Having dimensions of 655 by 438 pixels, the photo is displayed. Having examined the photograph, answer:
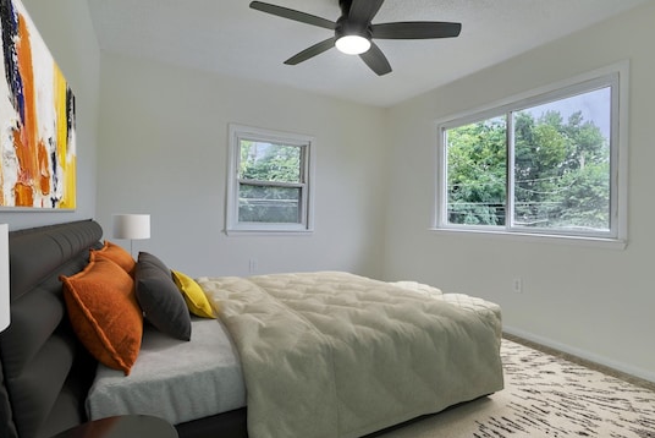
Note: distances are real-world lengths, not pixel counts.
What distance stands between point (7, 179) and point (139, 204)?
97.7 inches

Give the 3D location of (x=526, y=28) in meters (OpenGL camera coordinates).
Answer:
(1.56, 1.49, -2.75)

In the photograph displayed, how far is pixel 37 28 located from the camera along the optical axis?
146cm

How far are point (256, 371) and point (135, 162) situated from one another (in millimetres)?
2877

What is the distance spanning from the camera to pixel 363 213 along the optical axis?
4.82 metres

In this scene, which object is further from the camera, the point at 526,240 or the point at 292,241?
the point at 292,241

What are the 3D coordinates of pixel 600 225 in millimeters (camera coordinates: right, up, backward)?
(2111, -50, -2732)

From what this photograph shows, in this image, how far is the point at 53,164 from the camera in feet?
5.59

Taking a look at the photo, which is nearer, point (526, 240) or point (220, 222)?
point (526, 240)

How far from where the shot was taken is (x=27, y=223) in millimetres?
1456

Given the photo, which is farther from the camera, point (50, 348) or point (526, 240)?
point (526, 240)

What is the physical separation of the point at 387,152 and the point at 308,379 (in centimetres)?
391

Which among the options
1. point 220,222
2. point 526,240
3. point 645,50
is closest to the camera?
point 645,50

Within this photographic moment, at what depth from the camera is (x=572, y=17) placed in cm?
259

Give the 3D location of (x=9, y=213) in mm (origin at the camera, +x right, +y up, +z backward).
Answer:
(-1071, 20, -1239)

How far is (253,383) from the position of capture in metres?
1.36

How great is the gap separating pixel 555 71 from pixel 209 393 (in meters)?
3.41

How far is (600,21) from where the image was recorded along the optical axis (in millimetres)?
2639

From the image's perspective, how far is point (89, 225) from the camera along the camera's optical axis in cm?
233

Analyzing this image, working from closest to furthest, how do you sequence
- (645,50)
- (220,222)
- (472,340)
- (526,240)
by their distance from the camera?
(472,340)
(645,50)
(526,240)
(220,222)

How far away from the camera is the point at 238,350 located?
1460 millimetres

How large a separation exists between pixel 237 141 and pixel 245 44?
43.8 inches

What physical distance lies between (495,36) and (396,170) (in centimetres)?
212
